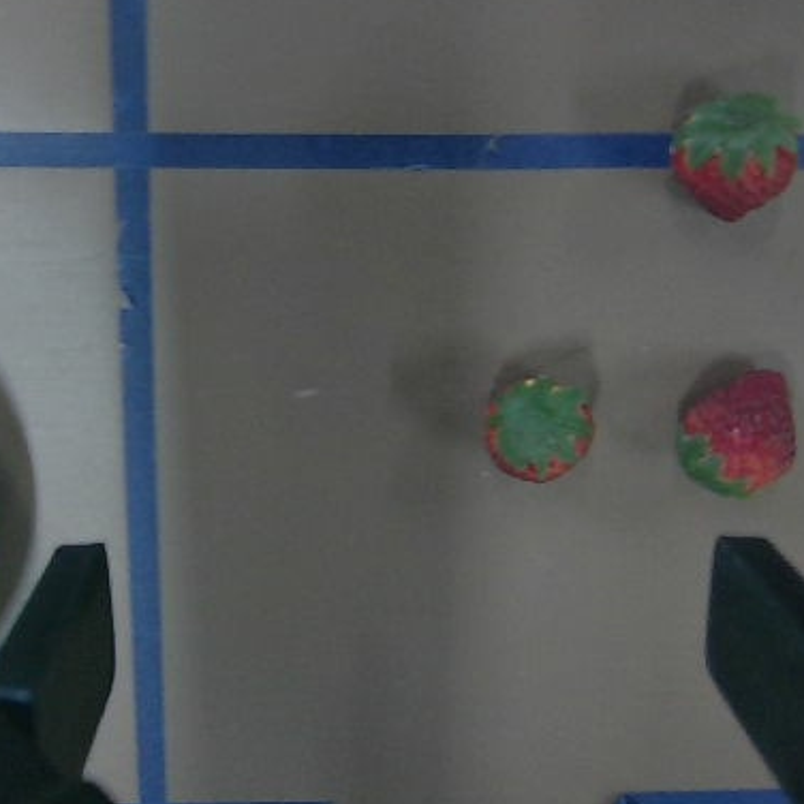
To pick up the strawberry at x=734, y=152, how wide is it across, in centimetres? 3.0 centimeters, roughly.
